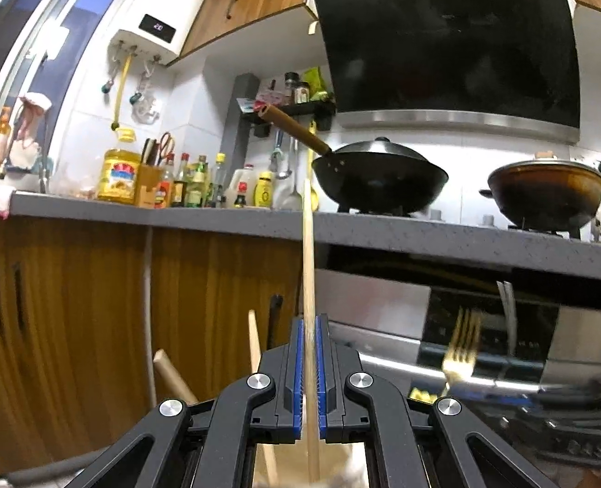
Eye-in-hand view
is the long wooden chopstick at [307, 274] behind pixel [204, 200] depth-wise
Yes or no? No
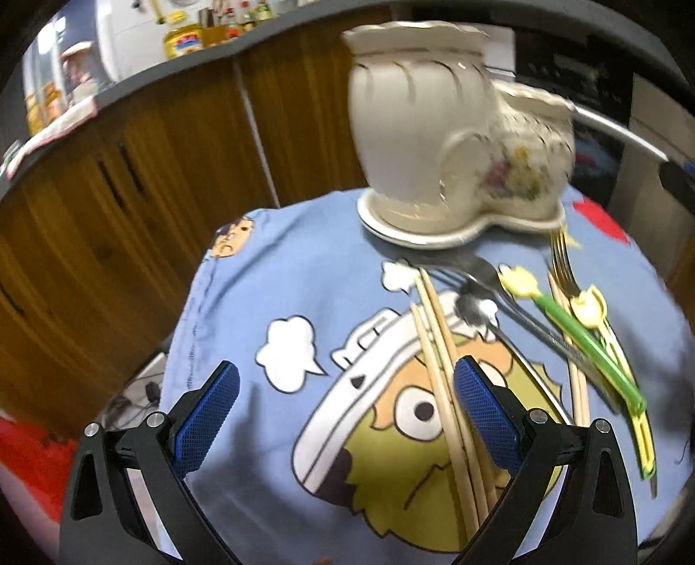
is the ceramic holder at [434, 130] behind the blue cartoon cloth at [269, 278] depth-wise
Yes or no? No
